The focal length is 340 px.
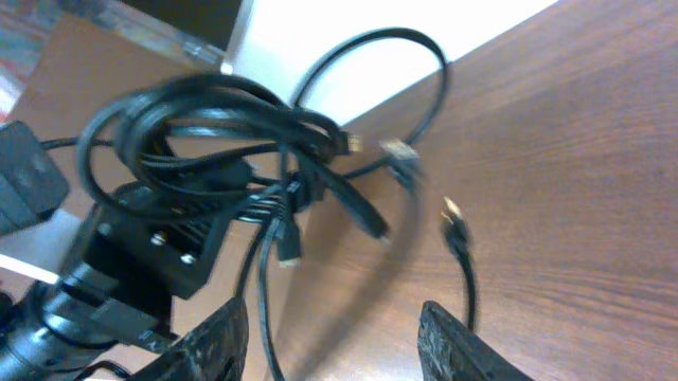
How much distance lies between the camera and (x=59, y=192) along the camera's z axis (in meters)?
0.183

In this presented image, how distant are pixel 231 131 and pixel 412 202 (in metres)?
0.514

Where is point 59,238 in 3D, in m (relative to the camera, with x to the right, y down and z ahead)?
(-0.149, 0.026, 0.184)

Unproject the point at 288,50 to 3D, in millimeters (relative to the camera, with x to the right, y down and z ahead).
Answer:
(-107, -316, 776)

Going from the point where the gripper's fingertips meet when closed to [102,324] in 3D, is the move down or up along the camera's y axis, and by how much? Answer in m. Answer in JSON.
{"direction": "down", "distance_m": 0.031}

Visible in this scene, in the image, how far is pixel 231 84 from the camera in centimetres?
14.8

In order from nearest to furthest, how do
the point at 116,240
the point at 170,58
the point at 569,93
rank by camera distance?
the point at 116,240 < the point at 569,93 < the point at 170,58

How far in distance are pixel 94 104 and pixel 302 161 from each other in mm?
890

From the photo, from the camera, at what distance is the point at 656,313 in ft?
0.925

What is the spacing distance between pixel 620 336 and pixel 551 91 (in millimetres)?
299

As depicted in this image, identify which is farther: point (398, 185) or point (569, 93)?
point (398, 185)

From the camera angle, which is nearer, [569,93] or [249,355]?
[569,93]

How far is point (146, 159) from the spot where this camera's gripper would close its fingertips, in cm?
12.1

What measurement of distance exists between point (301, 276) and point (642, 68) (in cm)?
83.5

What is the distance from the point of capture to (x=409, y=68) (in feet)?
2.388

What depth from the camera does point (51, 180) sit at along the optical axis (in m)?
0.180

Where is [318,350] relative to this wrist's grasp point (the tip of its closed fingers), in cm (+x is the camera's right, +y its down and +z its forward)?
(-3.8, 31.7, 65.3)

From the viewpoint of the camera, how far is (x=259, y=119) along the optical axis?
0.151 m

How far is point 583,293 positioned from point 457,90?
0.409 m

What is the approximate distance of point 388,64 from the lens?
0.734 meters

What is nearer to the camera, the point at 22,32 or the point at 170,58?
the point at 170,58

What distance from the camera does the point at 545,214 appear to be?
0.397 m

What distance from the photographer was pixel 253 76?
3.041ft

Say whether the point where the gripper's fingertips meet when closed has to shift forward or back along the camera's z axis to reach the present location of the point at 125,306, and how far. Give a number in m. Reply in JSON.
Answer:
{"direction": "forward", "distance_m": 0.071}

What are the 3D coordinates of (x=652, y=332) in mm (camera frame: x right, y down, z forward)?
(259, 118, 280)

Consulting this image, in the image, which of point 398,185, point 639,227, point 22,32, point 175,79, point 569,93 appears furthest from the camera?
point 22,32

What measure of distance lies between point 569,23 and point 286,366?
0.896 meters
